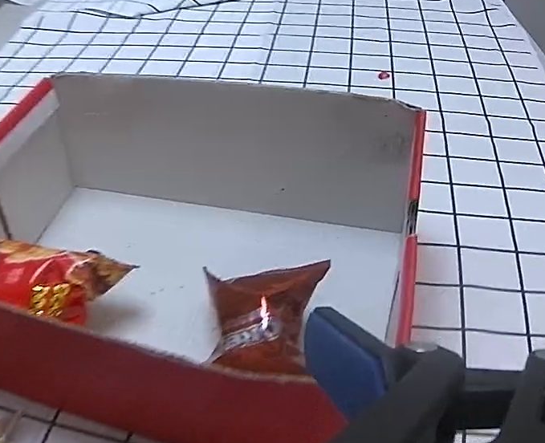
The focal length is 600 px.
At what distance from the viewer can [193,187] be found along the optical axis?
466mm

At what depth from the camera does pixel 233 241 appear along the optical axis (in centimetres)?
44.6

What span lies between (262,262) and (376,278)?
0.270 feet

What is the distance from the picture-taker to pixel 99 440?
0.322 m

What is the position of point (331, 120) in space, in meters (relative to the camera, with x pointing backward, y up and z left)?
(-0.403, 0.067, -0.041)

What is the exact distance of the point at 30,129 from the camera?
40.5 centimetres

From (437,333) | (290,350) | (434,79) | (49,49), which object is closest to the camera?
(290,350)

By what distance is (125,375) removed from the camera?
26.5 centimetres

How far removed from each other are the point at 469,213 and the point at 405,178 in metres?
0.086

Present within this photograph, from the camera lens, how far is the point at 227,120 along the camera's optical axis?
1.389 ft

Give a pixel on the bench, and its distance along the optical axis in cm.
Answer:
(519,192), 48.6 cm

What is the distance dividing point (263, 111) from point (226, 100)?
2.7 cm

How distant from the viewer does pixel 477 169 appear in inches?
20.06

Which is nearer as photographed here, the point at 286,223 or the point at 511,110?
the point at 286,223

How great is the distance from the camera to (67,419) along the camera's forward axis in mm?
331

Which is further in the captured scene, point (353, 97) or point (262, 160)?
point (262, 160)

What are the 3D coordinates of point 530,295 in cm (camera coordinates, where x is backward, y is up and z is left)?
(-40.1, -5.5, -18.7)

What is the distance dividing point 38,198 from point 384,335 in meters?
0.275
